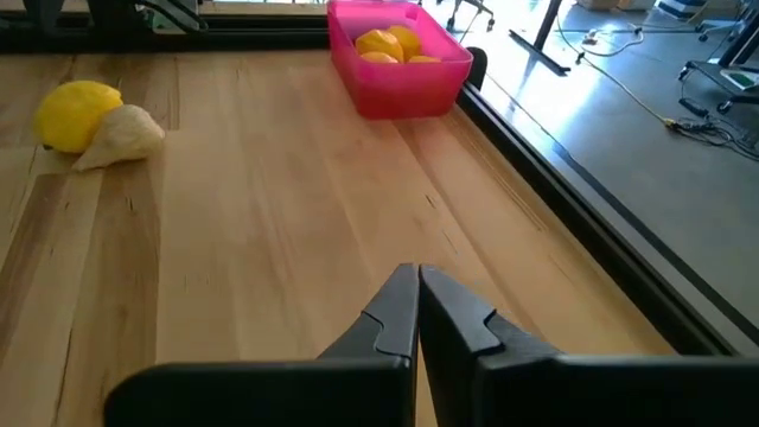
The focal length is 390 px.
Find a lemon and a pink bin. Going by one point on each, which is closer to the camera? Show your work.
Lemon: at (75, 106), depth ≈ 29.8 cm
Pink bin: at (399, 90), depth ≈ 39.6 cm
Compare the depths: 29.8 < 39.6
Closer: lemon
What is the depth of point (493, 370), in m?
0.053
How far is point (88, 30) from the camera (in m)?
0.434
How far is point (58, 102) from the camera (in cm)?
29.6
